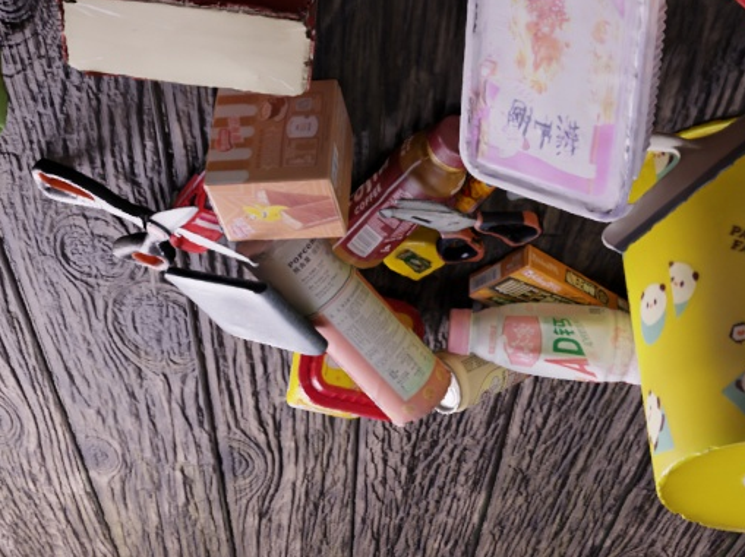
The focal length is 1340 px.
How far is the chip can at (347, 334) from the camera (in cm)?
115.3
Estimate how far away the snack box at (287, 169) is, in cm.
101.2
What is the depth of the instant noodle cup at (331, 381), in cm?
127.5
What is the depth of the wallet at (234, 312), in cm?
111.3
